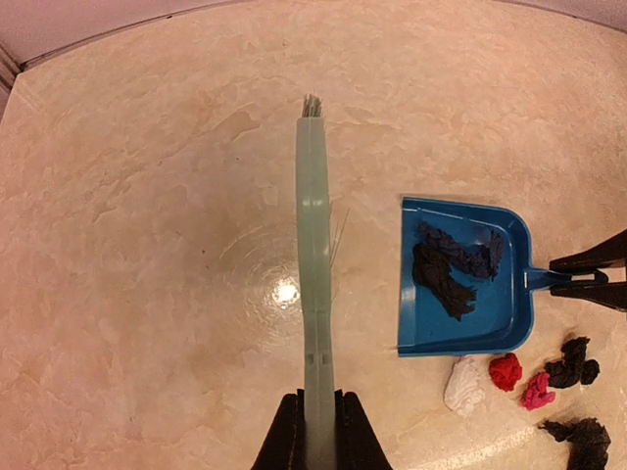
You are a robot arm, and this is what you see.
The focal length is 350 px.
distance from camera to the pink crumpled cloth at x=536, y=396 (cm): 22.3
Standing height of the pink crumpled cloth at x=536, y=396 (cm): 1.6
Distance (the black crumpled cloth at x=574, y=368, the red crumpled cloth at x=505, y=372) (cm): 7.8
